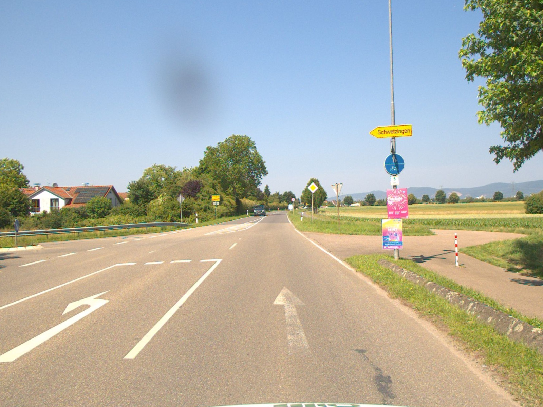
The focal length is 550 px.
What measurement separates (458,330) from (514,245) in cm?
1579

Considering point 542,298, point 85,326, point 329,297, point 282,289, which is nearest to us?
point 85,326

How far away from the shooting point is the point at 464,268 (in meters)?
15.4

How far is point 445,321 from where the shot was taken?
6.93 m

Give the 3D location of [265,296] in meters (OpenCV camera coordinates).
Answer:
(-0.10, 1.49, 9.22)

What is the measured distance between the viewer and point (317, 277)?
11.4 metres

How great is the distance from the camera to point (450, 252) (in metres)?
19.7

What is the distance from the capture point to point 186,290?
32.6ft

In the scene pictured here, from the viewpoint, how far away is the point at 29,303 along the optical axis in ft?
30.5

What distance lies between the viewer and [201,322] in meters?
7.24

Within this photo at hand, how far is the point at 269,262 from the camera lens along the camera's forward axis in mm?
14773

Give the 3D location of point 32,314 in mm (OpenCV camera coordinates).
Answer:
(-3549, 1579, 8268)

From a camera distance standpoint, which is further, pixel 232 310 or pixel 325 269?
pixel 325 269

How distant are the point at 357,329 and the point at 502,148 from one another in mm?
8661

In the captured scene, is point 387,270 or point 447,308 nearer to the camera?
point 447,308

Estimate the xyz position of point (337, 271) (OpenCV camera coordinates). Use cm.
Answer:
(149, 147, 1243)

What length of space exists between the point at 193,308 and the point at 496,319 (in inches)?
167

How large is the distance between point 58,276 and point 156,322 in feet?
24.2

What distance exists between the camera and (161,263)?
15270 millimetres

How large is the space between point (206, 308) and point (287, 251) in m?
10.2

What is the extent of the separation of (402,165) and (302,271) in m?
5.27

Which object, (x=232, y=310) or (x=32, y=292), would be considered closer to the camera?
(x=232, y=310)

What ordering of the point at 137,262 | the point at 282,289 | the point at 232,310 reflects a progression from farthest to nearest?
the point at 137,262
the point at 282,289
the point at 232,310
